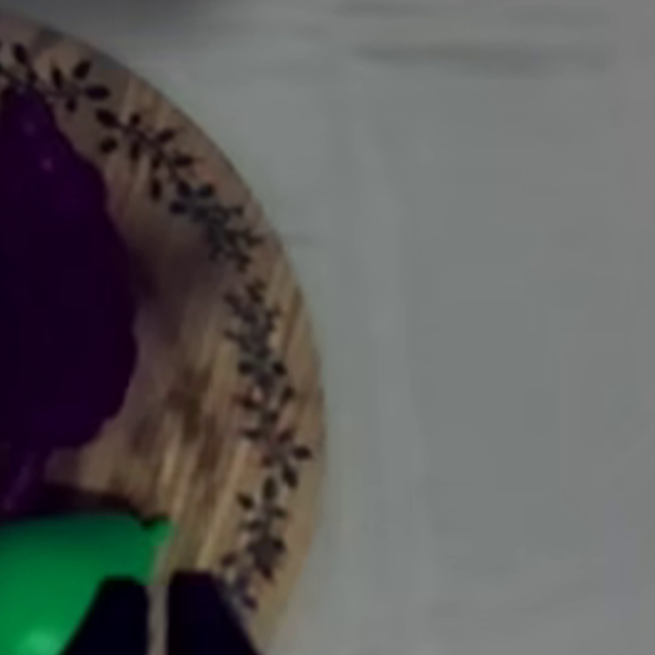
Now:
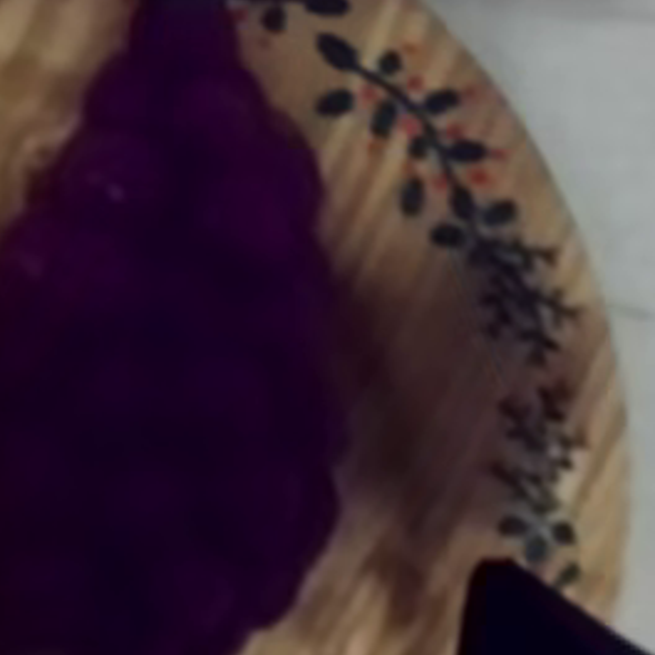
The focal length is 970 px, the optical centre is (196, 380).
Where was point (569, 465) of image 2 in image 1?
[273, 327]
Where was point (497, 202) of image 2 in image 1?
[203, 185]
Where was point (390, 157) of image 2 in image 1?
[141, 170]
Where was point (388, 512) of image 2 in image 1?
[171, 368]
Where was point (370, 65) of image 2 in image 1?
[125, 122]
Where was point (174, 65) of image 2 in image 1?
[27, 134]
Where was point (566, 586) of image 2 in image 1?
[288, 401]
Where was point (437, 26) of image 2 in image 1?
[158, 95]
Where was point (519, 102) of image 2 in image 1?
[211, 131]
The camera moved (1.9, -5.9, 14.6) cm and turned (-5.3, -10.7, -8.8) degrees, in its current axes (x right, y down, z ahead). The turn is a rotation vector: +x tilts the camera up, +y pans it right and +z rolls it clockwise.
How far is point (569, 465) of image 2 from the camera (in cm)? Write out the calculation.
Match in image 1: (273, 327)
Lens distortion: too large to triangulate
Estimated depth ≈ 19.0 cm
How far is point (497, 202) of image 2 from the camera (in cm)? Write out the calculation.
Match in image 1: (203, 185)
Lens distortion: too large to triangulate
Estimated depth ≈ 17.7 cm
